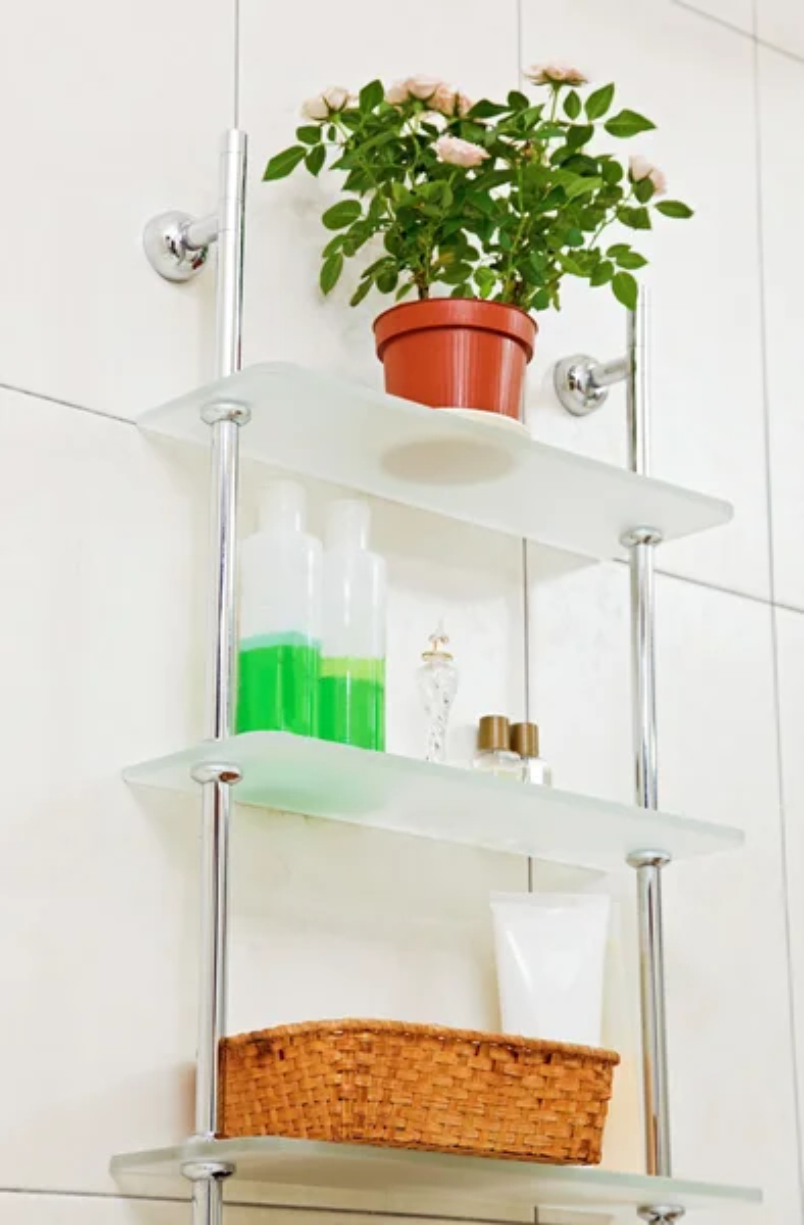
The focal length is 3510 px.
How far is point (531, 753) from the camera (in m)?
2.42
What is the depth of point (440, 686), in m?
2.39
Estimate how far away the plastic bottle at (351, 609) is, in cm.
230.6
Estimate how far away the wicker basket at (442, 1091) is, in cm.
216.1
